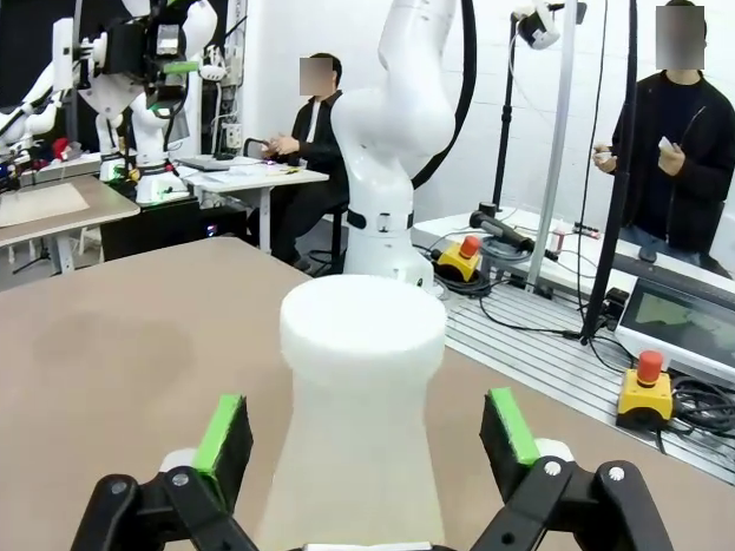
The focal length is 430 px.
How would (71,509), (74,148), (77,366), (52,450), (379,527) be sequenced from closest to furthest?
(379,527) < (71,509) < (52,450) < (77,366) < (74,148)

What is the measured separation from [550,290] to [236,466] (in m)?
0.904

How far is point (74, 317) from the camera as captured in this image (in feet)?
1.410

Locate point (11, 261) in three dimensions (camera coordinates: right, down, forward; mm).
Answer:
(-3062, -136, 2750)

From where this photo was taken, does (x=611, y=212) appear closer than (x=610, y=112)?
Yes

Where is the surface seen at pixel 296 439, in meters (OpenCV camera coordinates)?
(-0.024, 0.055, 0.134)

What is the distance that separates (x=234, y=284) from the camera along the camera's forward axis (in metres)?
0.547

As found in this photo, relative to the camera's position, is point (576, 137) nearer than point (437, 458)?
No

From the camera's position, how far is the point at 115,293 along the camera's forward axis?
500 mm

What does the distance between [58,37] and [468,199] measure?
270.1 centimetres

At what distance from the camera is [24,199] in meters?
1.502

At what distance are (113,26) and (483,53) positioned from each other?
2597 mm

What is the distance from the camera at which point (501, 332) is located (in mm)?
747

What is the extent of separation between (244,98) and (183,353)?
4.592 meters

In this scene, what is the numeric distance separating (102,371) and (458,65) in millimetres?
2831

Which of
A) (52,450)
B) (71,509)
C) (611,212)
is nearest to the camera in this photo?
(71,509)

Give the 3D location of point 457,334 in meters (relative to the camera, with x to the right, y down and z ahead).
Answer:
(0.157, 0.103, 0.733)

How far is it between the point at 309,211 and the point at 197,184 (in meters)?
0.802

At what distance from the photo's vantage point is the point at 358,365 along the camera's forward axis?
0.355 ft

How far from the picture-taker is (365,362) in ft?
0.354

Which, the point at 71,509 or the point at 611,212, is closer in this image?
the point at 71,509

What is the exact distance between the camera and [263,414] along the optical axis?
322 millimetres

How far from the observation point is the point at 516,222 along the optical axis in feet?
4.300
